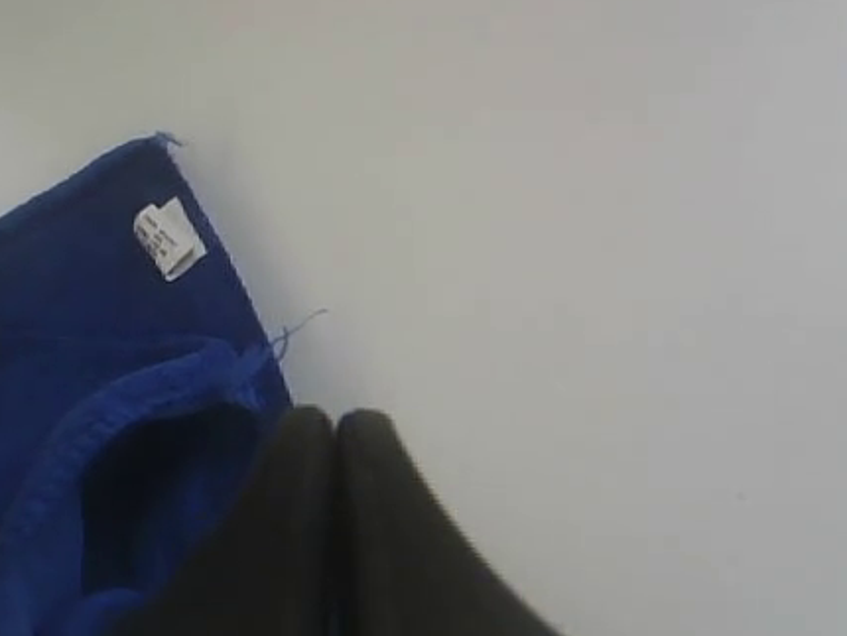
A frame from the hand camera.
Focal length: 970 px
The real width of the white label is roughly 0.7 inches.
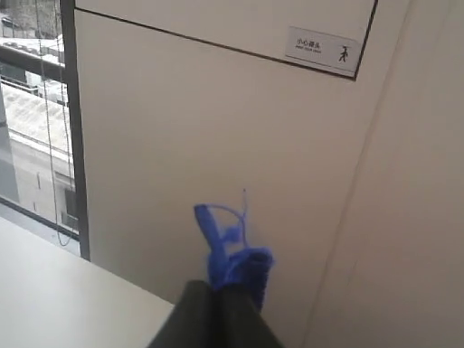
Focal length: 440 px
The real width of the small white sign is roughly 2.6 inches.
